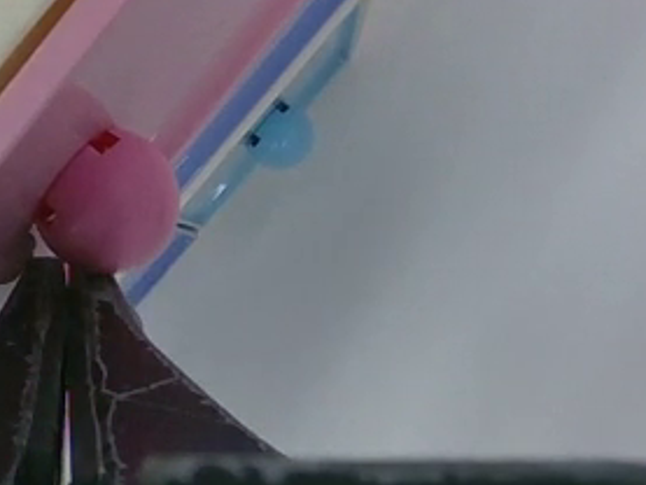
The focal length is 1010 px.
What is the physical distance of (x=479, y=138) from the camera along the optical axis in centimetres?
33.1

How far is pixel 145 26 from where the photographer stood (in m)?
0.110

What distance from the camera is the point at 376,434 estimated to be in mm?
328

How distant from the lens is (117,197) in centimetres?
12.2

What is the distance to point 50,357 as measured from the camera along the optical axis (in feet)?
0.326

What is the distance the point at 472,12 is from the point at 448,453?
0.136m

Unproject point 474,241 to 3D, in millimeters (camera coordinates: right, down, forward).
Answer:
(44, -1, 330)

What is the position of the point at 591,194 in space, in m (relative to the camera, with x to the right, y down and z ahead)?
(0.078, -0.015, 0.331)

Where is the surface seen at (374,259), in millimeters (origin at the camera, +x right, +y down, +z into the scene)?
(14, 5, 330)

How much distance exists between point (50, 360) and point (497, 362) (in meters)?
0.244

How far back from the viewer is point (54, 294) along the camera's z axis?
119 mm

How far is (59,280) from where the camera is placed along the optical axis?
0.407 feet

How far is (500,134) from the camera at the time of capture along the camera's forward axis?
331 mm

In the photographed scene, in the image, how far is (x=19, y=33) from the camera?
3.87 inches

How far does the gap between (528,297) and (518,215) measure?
0.025 meters

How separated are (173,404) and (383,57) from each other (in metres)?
0.254

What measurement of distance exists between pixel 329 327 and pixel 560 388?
0.069m
